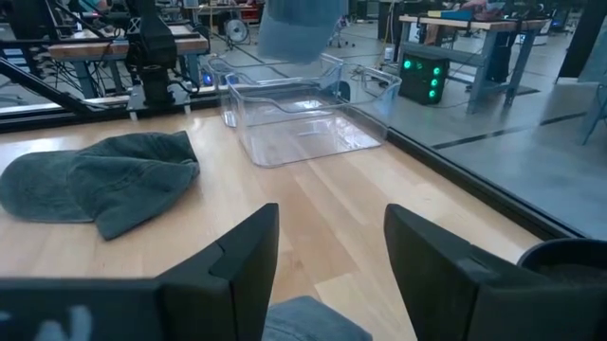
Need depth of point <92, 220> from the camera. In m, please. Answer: 0.348 metres
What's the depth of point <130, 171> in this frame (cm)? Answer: 37.1 centimetres
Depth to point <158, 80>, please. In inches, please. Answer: 25.7 inches
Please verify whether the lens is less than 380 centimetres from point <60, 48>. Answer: yes
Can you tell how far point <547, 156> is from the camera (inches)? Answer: 94.7 inches
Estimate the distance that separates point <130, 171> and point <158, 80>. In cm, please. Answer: 35.4 centimetres
